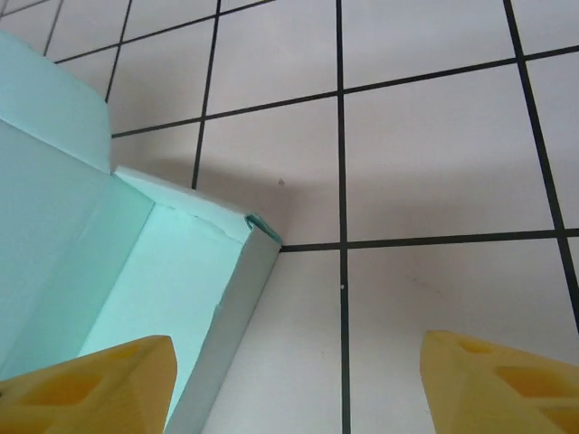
Query: How much further along its pointing direction must the tool tip go to reach the level of the paper box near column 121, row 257?
(A) 19 inches (B) 5 inches (C) 10 inches
Result: B
Query: sideways move needed to align with the paper box?
(A) right by 4 inches (B) left by 4 inches
Result: B
